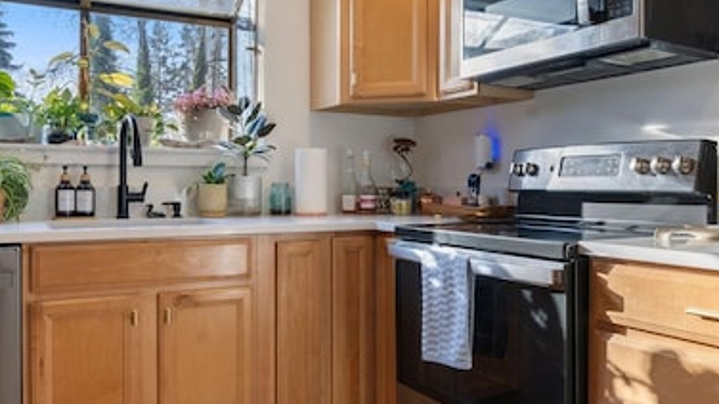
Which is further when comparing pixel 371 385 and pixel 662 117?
pixel 371 385

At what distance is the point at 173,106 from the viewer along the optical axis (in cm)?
285

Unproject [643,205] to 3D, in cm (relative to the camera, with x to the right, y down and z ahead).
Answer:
(88, 1, 204)

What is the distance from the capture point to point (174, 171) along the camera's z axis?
105 inches

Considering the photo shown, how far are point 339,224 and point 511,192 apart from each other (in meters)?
0.71

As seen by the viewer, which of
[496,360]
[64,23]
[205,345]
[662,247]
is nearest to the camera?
[662,247]

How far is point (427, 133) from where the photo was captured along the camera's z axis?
3.14 m

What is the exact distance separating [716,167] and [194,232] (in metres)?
1.60

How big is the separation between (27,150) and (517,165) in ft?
6.21

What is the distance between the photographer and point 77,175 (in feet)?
8.10

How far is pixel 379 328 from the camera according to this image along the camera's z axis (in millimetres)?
2433

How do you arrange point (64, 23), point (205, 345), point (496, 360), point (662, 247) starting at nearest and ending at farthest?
point (662, 247)
point (496, 360)
point (205, 345)
point (64, 23)

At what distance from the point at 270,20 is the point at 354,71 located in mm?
540

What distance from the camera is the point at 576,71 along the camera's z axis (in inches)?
86.8

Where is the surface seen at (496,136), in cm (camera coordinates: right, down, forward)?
(58, -28, 273)

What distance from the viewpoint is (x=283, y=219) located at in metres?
2.51

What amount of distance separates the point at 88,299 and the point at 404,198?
1508 mm

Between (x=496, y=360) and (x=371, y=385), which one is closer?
(x=496, y=360)

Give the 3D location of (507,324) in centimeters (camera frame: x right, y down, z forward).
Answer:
(40, 33, 177)

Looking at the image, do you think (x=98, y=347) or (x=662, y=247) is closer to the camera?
(x=662, y=247)

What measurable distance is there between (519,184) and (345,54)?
93 cm

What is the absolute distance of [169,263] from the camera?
206 centimetres

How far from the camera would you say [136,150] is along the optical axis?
2.41 m
